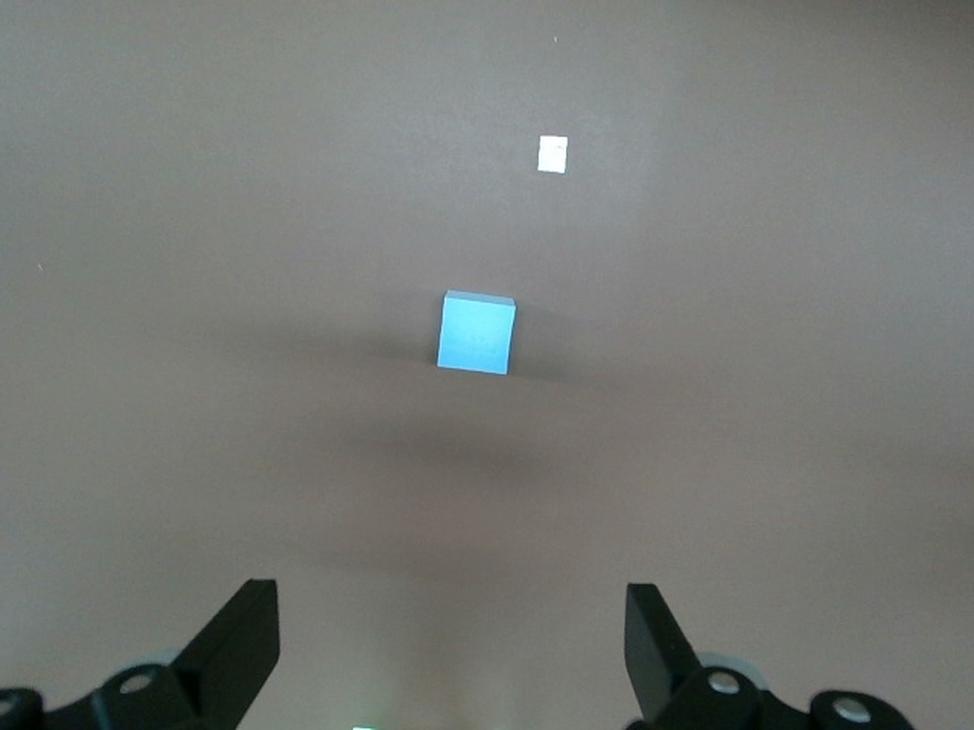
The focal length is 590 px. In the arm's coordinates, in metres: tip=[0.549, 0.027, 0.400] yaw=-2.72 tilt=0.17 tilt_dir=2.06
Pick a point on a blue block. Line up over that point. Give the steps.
Blue block: at (478, 320)
Going straight down, the gripper lands at: (474, 334)
Error right in the image ≈ 0.004 m
Error up in the image ≈ 0.012 m
Image right, in the arm's axes = (cos(yaw), sin(yaw)) = (cos(-2.72), sin(-2.72)) = (-0.912, -0.409)
Image up, in the arm's axes = (-sin(yaw), cos(yaw)) = (0.409, -0.912)
Move = error right × image right + error up × image up = 0.004 × (-0.912, -0.409) + 0.012 × (0.409, -0.912) = (0.001, -0.013) m
New position = tip + move = (0.549, 0.027) + (0.001, -0.013) = (0.550, 0.014) m
Length of the move = √(0.001² + (-0.013)²) = 0.013 m
Already lined up (within 0.02 m)? 0.013 < 0.02, so yes
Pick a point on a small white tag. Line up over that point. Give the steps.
Small white tag: at (553, 148)
Going straight down, the gripper lands at: (474, 334)
Error right in the image ≈ 0.073 m
Error up in the image ≈ 0.157 m
Image right, in the arm's axes = (cos(yaw), sin(yaw)) = (cos(-2.72), sin(-2.72)) = (-0.912, -0.409)
Image up, in the arm's axes = (-sin(yaw), cos(yaw)) = (0.409, -0.912)
Move = error right × image right + error up × image up = 0.073 × (-0.912, -0.409) + 0.157 × (0.409, -0.912) = (-0.002, -0.173) m
New position = tip + move = (0.549, 0.027) + (-0.002, -0.173) = (0.547, -0.146) m
Length of the move = √((-0.002)² + (-0.173)²) = 0.173 m
Already lined up (within 0.02 m)? 0.173 ≥ 0.02, so no
